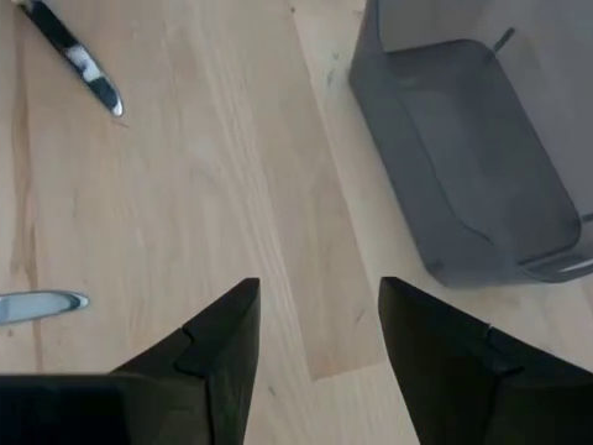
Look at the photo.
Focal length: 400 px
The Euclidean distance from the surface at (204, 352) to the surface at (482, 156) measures 27.3 centimetres.
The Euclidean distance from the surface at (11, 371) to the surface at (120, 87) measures 18.0 centimetres.
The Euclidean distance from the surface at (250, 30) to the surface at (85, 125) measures 13.3 centimetres.
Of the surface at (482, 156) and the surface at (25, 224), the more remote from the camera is the surface at (482, 156).
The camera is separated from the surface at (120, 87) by 26.0 centimetres.
